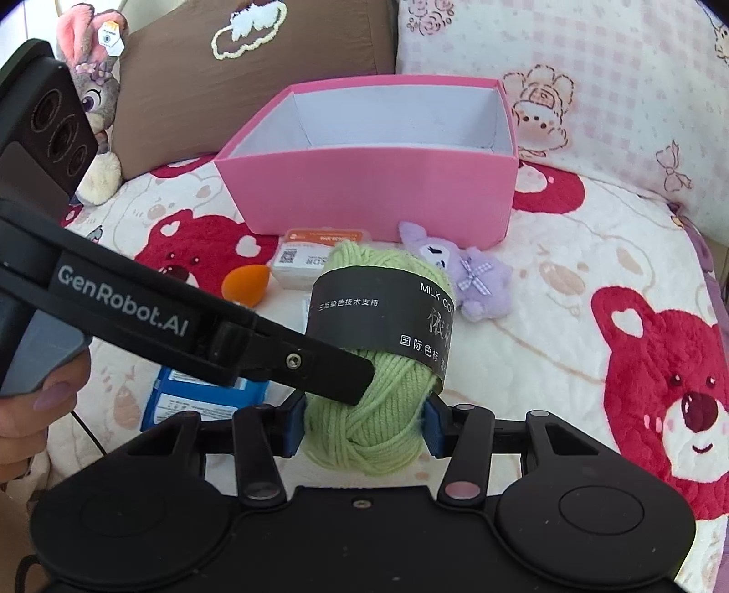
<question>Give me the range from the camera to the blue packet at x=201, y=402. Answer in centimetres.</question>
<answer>24.3cm</answer>
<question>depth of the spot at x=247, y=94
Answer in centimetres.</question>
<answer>41.8cm</answer>
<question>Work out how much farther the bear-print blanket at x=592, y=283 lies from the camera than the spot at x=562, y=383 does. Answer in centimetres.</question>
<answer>4.4cm</answer>
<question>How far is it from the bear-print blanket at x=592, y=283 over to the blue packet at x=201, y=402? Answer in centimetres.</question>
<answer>36.4cm</answer>
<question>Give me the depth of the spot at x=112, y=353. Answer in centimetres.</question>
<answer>30.7cm</answer>
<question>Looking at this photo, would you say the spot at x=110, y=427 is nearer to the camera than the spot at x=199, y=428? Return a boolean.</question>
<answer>false</answer>
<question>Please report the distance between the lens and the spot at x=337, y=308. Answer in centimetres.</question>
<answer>13.2cm</answer>
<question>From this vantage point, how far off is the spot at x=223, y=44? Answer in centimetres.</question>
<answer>37.0cm</answer>
